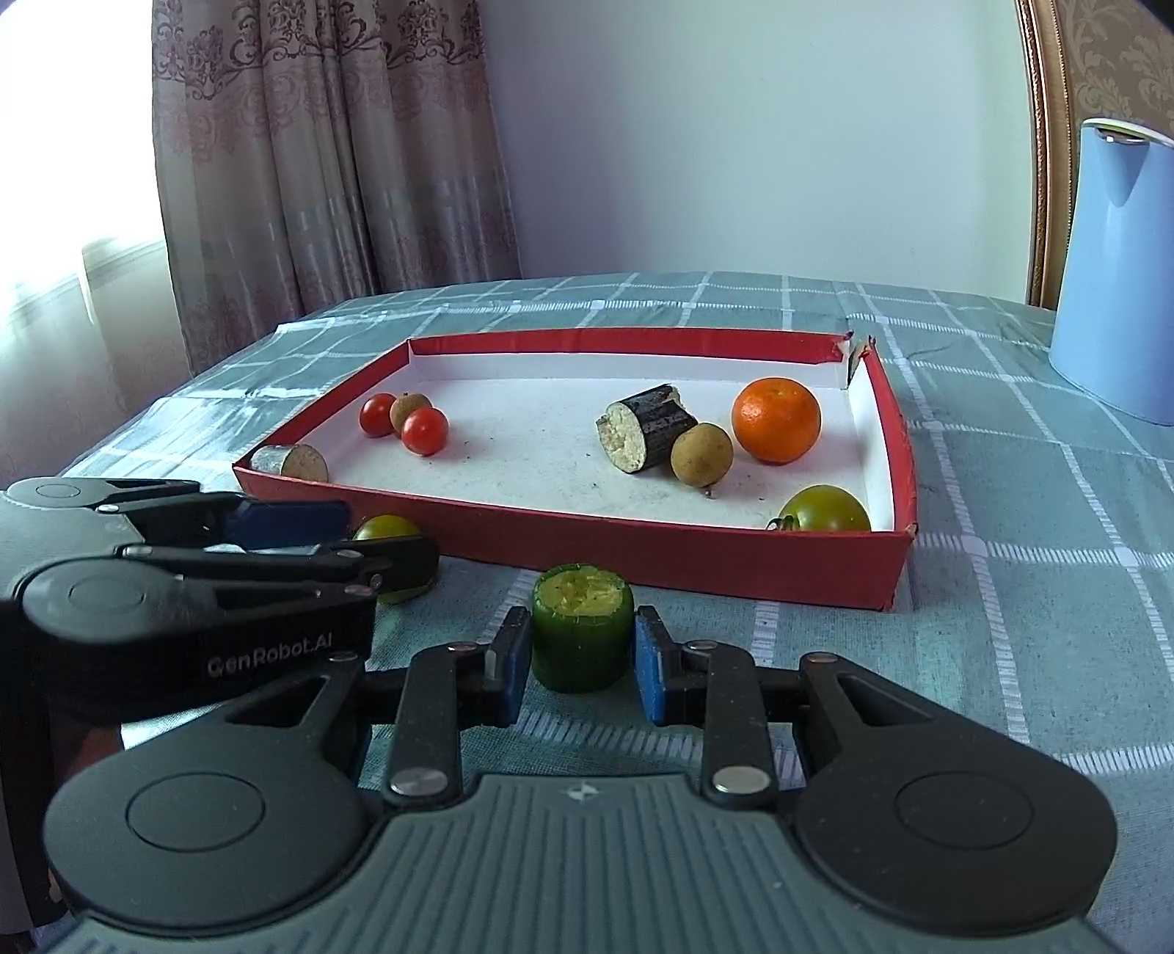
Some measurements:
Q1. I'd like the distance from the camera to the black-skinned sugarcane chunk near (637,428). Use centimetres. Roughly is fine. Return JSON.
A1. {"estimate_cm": 25}

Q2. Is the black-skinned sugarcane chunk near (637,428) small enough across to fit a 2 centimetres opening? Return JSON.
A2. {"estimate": false}

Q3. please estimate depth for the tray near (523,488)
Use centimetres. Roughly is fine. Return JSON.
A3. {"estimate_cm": 27}

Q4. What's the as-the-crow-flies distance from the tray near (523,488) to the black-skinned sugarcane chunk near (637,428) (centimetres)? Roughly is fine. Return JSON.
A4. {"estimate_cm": 6}

